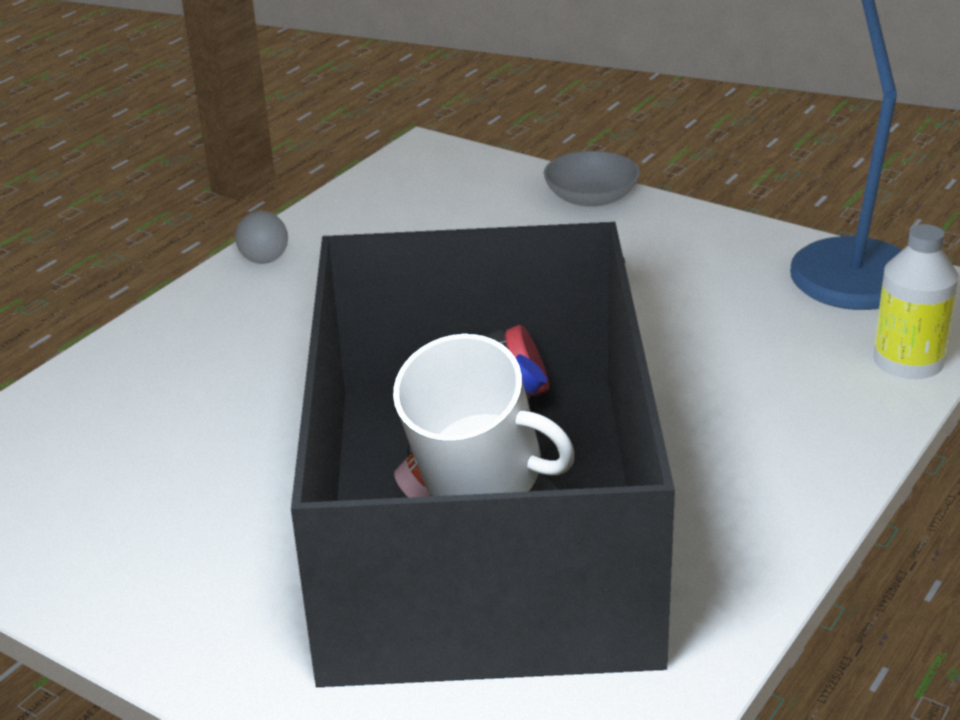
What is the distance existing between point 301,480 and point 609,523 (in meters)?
0.214

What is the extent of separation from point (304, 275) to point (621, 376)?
46.2cm

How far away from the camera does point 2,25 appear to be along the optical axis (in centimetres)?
490.2

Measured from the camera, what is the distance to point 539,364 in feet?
4.415

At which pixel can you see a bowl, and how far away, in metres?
[591, 177], 1.768 metres

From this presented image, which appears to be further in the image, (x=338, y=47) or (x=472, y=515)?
(x=338, y=47)

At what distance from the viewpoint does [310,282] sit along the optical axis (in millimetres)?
1605

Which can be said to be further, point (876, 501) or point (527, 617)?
point (876, 501)

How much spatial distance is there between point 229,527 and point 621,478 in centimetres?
33.6

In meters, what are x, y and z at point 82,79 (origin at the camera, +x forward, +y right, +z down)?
(4.504, -1.184, -0.835)

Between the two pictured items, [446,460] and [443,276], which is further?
[443,276]

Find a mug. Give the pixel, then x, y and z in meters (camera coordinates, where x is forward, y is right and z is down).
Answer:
[468, 402], at (1.124, -0.009, 0.032)

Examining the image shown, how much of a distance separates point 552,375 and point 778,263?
12.91 inches

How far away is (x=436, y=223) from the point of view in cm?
170.3

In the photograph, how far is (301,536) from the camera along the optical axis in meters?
1.034

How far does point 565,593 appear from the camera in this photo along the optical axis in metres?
1.071

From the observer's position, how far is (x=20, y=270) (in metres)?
3.561

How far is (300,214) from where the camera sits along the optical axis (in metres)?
1.733

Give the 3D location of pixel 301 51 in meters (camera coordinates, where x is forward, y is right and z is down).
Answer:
(4.620, -0.545, -0.942)
